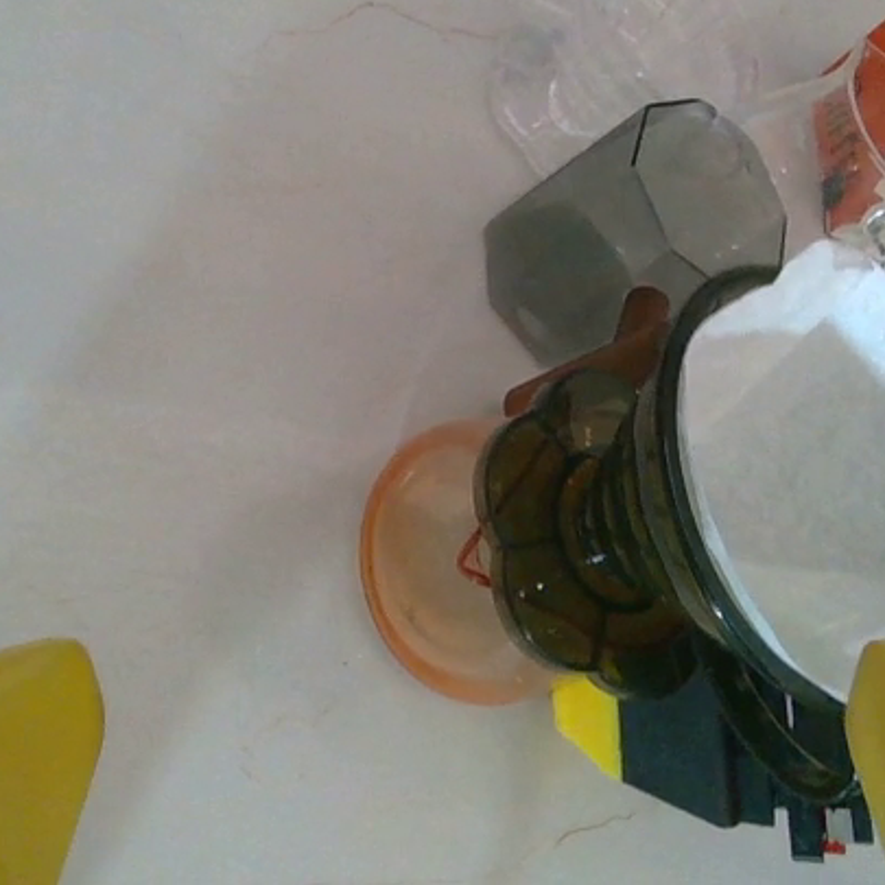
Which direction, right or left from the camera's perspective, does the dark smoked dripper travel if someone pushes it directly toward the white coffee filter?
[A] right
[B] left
[A] right

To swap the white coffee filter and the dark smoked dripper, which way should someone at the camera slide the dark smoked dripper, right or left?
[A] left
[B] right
[B] right

